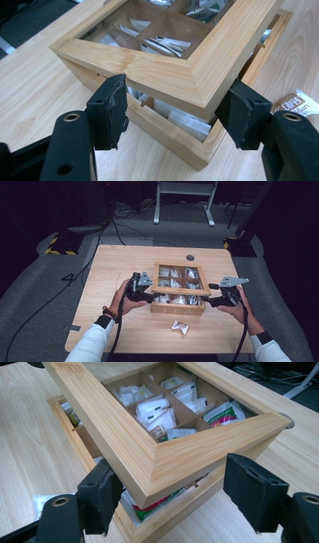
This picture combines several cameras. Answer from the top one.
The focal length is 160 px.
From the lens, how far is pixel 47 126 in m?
0.247

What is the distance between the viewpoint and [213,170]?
0.196 metres

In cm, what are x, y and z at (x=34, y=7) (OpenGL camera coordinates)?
(-131.3, 87.4, -169.8)

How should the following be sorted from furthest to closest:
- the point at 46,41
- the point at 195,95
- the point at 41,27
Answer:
the point at 41,27 → the point at 46,41 → the point at 195,95

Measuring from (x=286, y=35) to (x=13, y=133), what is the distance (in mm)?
483

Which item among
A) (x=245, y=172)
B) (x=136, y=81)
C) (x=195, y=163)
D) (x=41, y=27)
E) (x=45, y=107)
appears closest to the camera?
(x=136, y=81)

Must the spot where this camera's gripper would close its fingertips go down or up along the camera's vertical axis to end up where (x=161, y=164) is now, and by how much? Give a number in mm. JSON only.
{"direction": "down", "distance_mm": 91}

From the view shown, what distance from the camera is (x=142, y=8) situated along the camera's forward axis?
0.268 metres

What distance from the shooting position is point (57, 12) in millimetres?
1610

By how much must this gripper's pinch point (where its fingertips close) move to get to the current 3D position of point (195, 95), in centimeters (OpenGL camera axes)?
(0.9, 0.0, 2.8)

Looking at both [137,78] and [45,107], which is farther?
[45,107]

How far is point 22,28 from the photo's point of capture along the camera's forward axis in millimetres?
1526

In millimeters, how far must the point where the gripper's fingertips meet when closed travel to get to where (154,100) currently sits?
62

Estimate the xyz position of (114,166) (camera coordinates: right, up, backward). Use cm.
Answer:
(-5.8, -9.7, -20.9)

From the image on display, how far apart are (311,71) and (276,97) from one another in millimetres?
80

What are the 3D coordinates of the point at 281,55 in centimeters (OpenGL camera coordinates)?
(20.6, 5.9, -27.2)

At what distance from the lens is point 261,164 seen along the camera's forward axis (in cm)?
19.4

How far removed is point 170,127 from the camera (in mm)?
151

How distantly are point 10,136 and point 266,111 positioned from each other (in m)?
0.327

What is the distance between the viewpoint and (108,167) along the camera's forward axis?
20.9cm

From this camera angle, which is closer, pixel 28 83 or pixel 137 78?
pixel 137 78

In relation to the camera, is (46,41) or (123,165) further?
(46,41)

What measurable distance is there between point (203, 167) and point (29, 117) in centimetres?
27.1

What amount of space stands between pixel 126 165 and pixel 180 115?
10.6cm

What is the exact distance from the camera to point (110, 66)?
0.135 m

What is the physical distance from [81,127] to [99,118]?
0.46 inches

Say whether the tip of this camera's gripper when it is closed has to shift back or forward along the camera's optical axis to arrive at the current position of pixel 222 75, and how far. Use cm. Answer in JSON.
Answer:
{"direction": "back", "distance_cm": 2.6}
